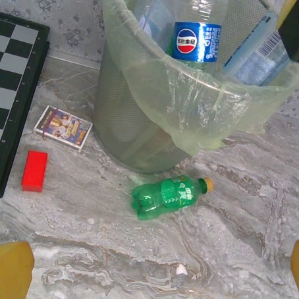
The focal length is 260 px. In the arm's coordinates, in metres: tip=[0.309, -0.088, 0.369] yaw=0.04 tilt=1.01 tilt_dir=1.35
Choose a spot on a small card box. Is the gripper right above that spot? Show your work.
Small card box: pixel (62, 128)
Spot straight below the gripper: (71, 292)
Offset right in the picture ≈ -0.058 m
Offset up in the picture ≈ 0.265 m
Picture right, in the arm's axes = (cos(yaw), sin(yaw)) = (cos(0.04), sin(0.04)) = (0.999, 0.040)
Picture up, in the arm's axes = (-sin(yaw), cos(yaw)) = (-0.040, 0.999)
Move = offset right × picture right + offset up × picture up = -0.058 × (0.999, 0.040) + 0.265 × (-0.040, 0.999) = (-0.069, 0.262) m
Goal = tip + move = (0.309, -0.088) + (-0.069, 0.262) = (0.240, 0.174) m
Length of the move = √((-0.069)² + 0.262²) = 0.271 m
Lined up (within 0.02 m)? 0.271 ≥ 0.02, so no
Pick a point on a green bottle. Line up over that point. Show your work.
Green bottle: pixel (167, 195)
Spot straight below the gripper: (71, 292)
Offset right in the picture ≈ 0.131 m
Offset up in the picture ≈ 0.148 m
Picture right, in the arm's axes = (cos(yaw), sin(yaw)) = (cos(0.04), sin(0.04)) = (0.999, 0.040)
Picture up, in the arm's axes = (-sin(yaw), cos(yaw)) = (-0.040, 0.999)
Move = offset right × picture right + offset up × picture up = 0.131 × (0.999, 0.040) + 0.148 × (-0.040, 0.999) = (0.125, 0.153) m
Goal = tip + move = (0.309, -0.088) + (0.125, 0.153) = (0.434, 0.065) m
Length of the move = √(0.125² + 0.153²) = 0.198 m
Already lined up (within 0.02 m)? 0.198 ≥ 0.02, so no
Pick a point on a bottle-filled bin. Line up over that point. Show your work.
Bottle-filled bin: pixel (121, 112)
Spot straight below the gripper: (71, 292)
Offset right in the picture ≈ 0.021 m
Offset up in the picture ≈ 0.227 m
Picture right, in the arm's axes = (cos(yaw), sin(yaw)) = (cos(0.04), sin(0.04)) = (0.999, 0.040)
Picture up, in the arm's axes = (-sin(yaw), cos(yaw)) = (-0.040, 0.999)
Move = offset right × picture right + offset up × picture up = 0.021 × (0.999, 0.040) + 0.227 × (-0.040, 0.999) = (0.012, 0.228) m
Goal = tip + move = (0.309, -0.088) + (0.012, 0.228) = (0.321, 0.140) m
Length of the move = √(0.012² + 0.228²) = 0.228 m
Already lined up (within 0.02 m)? 0.228 ≥ 0.02, so no
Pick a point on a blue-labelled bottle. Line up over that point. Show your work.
Blue-labelled bottle: pixel (197, 41)
Spot straight below the gripper: (71, 292)
Offset right in the picture ≈ 0.077 m
Offset up in the picture ≈ 0.253 m
Picture right, in the arm's axes = (cos(yaw), sin(yaw)) = (cos(0.04), sin(0.04)) = (0.999, 0.040)
Picture up, in the arm's axes = (-sin(yaw), cos(yaw)) = (-0.040, 0.999)
Move = offset right × picture right + offset up × picture up = 0.077 × (0.999, 0.040) + 0.253 × (-0.040, 0.999) = (0.067, 0.256) m
Goal = tip + move = (0.309, -0.088) + (0.067, 0.256) = (0.376, 0.168) m
Length of the move = √(0.067² + 0.256²) = 0.265 m
Already lined up (within 0.02 m)? 0.265 ≥ 0.02, so no
